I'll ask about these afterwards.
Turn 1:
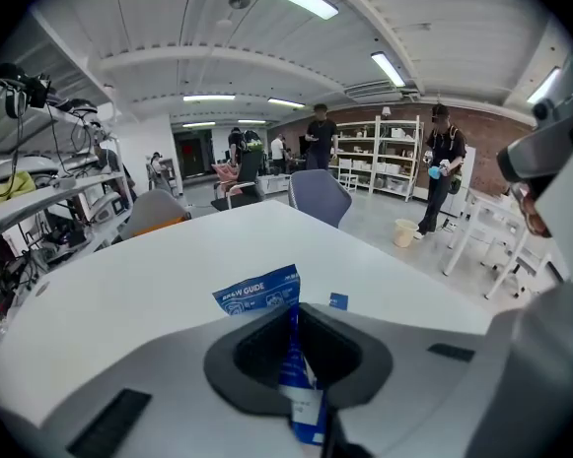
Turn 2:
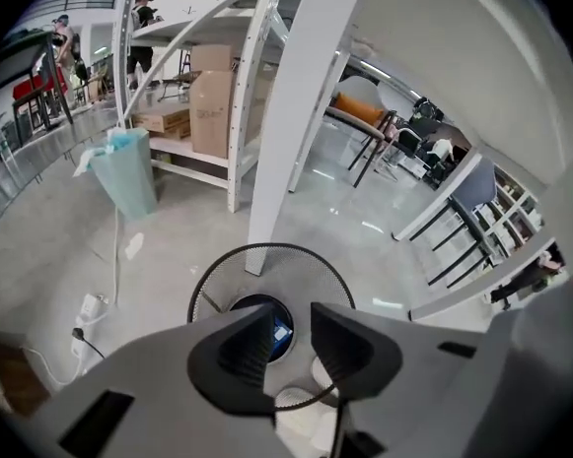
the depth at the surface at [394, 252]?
~75 cm.
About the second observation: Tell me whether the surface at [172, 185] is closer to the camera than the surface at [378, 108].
Yes.
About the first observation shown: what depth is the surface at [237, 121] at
~504 cm.
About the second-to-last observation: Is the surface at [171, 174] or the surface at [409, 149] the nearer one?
The surface at [409, 149].
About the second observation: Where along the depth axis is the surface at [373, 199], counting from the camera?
~109 cm.
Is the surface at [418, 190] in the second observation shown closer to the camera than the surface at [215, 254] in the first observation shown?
No.
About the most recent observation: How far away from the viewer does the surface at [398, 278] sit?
~64 cm.
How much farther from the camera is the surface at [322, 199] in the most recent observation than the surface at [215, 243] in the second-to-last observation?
60 cm.
